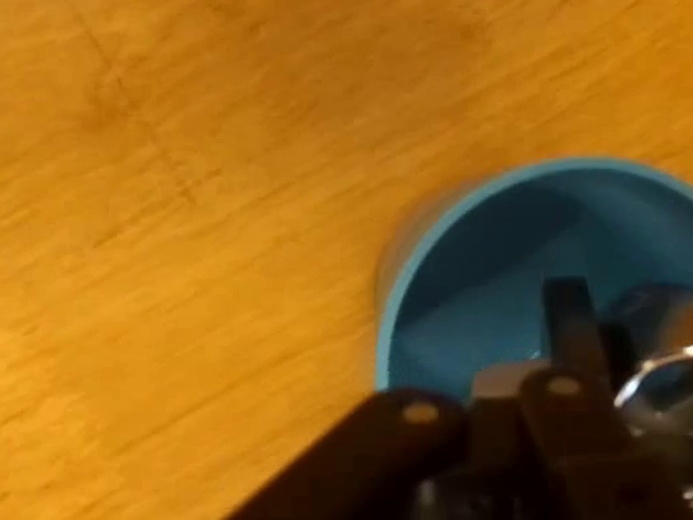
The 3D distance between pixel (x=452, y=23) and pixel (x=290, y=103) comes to 4.6 cm.
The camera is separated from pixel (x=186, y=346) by 25.5 cm.
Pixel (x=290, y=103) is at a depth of 24.7 cm.
